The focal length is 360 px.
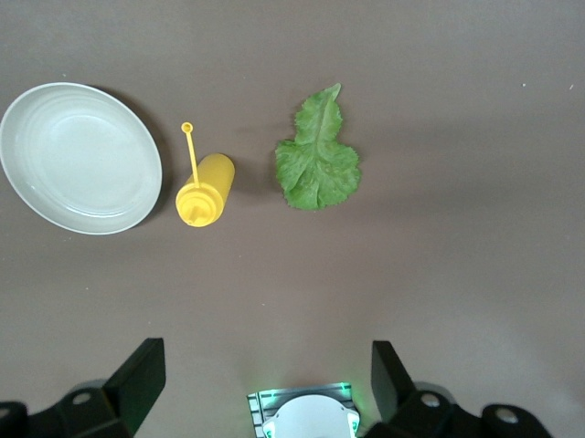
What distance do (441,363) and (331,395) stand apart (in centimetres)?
21.4

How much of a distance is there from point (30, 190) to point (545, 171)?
0.718 m

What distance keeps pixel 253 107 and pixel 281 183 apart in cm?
10.5

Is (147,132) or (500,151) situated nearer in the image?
(147,132)

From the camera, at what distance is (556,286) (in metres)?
0.587

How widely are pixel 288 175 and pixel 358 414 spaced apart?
1.678 feet

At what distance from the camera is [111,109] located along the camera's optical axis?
43.9 centimetres

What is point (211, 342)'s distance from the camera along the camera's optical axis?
60.5cm

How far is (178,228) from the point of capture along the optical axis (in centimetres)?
52.0

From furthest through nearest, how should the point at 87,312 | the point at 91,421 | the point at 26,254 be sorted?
the point at 87,312, the point at 26,254, the point at 91,421

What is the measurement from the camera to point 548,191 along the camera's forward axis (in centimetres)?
51.8

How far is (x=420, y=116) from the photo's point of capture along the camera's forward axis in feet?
1.539

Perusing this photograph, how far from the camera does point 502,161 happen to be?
0.498 meters

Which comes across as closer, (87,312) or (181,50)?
(181,50)

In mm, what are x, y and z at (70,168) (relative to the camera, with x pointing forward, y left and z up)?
(473, 302, 71)

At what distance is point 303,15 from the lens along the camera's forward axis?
1.368ft

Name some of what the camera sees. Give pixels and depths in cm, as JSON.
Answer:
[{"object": "lettuce", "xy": [316, 164], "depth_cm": 47.1}]

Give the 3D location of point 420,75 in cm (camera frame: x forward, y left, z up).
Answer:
(44.8, -16.0, 18.6)
